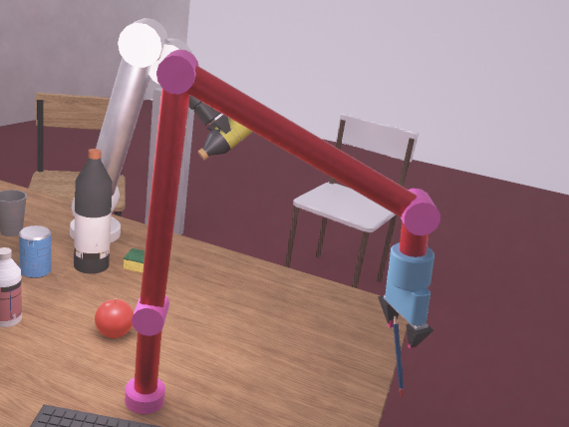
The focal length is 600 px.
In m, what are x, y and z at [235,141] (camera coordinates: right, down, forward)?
(-0.127, -0.189, 1.556)

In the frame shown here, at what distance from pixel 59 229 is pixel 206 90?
0.990m

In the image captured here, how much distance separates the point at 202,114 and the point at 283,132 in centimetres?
67.7

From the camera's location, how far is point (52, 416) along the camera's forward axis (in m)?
1.024

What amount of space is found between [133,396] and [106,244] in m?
0.510

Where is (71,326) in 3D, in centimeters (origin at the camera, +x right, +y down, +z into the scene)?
(-46.0, 24.4, 127.9)

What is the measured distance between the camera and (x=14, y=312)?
124.1cm

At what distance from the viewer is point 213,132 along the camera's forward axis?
60.80 inches

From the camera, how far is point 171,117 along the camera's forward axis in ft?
2.877

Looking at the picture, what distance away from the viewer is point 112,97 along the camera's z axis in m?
1.499

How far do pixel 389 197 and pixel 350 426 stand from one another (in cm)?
47.4

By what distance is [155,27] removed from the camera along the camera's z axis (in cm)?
143.4

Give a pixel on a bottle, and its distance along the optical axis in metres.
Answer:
[93, 215], 1.422 metres

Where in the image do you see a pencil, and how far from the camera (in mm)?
[399,357], 1080 mm

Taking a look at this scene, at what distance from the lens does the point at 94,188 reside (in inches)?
54.89

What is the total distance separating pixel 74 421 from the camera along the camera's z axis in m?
1.018
